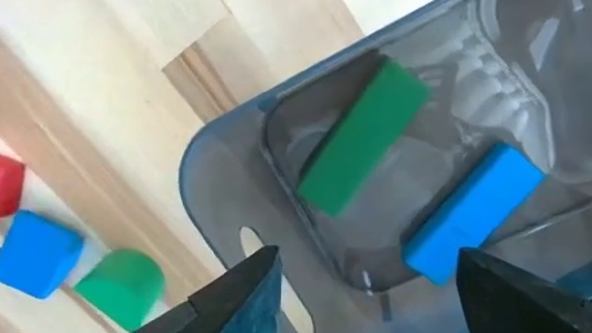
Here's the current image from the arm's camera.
Panning a tight window horizontally from the green bar at (359, 137) toward the blue bar at (470, 214): is that a pan to the left or right? Answer: right
If the gripper were lined up over the green bar at (359, 137) but meant to reach the blue bar at (470, 214), which way should it shift in the image, left or right? Answer: right
Suppose the gripper picks items starting from the bottom of the frame and working up. Which of the blue bar at (470, 214) or the green bar at (359, 137) does it pick second? Answer: the green bar
